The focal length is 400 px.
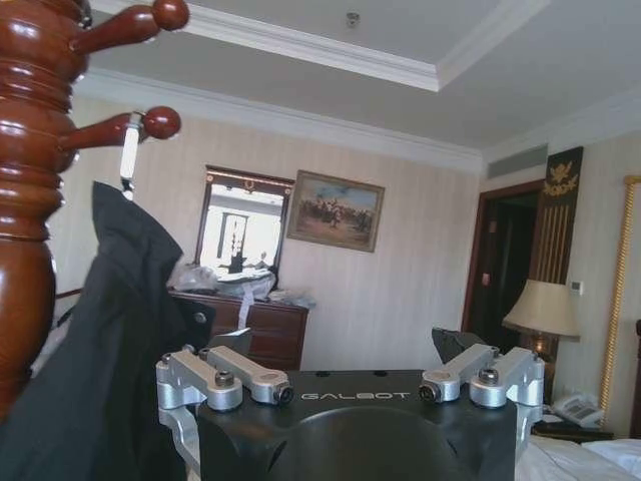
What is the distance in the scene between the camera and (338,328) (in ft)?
11.76

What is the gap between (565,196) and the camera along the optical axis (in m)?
2.73

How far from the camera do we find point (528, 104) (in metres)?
2.70

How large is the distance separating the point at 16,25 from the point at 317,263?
3.22 meters

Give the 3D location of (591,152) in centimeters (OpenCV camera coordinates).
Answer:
(177.5, -61.5, 258.8)

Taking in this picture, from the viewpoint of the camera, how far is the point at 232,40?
243.2 centimetres

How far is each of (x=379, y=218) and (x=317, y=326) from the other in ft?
3.69

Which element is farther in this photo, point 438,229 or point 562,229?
point 438,229

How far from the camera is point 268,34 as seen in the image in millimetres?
2447

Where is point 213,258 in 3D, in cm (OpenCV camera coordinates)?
(-91.5, 10.2, 330.7)

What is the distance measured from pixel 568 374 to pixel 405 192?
195.4 cm

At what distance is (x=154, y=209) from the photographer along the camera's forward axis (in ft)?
10.77

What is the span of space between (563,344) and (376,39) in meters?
2.29

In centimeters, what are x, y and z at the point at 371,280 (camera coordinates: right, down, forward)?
(44.4, 31.6, 364.2)

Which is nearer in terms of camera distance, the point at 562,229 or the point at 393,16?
the point at 393,16

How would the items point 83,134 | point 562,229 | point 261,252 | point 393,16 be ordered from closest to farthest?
point 83,134 → point 393,16 → point 562,229 → point 261,252

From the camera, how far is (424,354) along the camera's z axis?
374.2cm

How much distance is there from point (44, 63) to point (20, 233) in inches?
6.34

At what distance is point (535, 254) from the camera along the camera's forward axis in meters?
2.93

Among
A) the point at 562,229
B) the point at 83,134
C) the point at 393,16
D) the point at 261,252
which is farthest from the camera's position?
the point at 261,252

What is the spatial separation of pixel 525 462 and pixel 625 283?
1.40 metres

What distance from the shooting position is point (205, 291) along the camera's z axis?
2.94m

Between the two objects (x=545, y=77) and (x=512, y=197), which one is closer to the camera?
(x=545, y=77)
